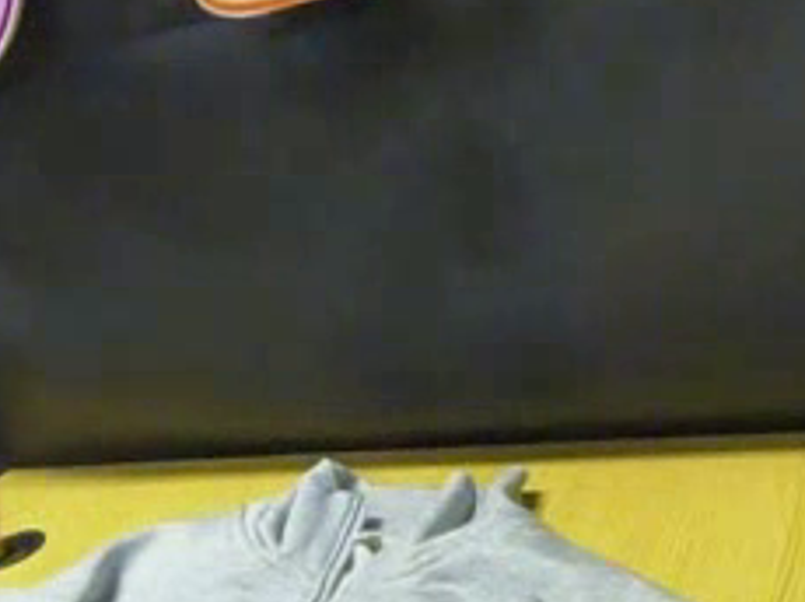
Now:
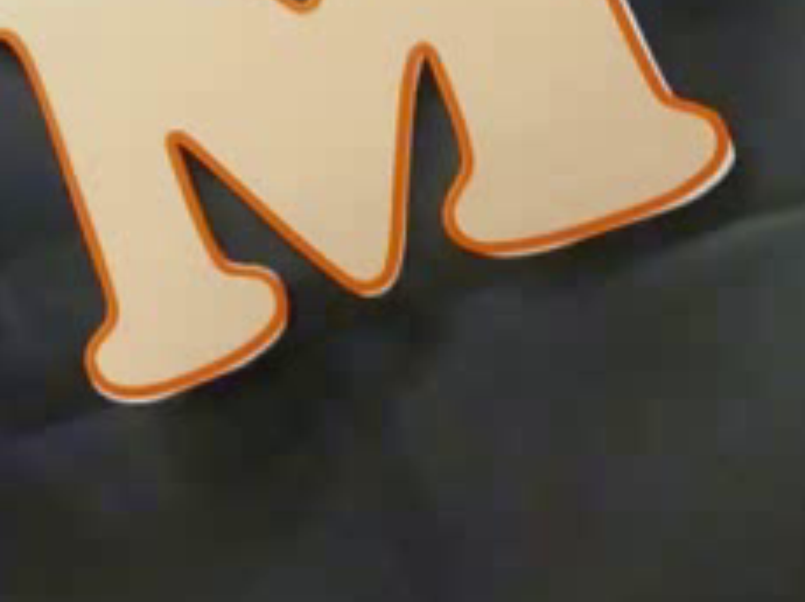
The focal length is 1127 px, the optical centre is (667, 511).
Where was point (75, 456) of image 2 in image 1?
[168, 66]
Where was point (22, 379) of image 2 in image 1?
out of view
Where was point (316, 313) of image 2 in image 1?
out of view
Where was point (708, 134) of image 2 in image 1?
out of view
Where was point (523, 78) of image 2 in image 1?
out of view
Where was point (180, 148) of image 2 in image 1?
out of view
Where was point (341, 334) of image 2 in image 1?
out of view
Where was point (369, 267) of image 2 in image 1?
out of view
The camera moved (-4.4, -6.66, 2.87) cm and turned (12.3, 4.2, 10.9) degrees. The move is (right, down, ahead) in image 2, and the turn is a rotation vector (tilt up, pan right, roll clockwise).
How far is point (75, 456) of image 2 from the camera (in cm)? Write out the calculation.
In image 1: (168, 66)
Lens distortion: too large to triangulate
Depth ≈ 57.7 cm
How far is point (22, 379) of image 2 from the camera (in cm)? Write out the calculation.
In image 1: out of view, so can't triangulate
Depth ≈ 56.0 cm
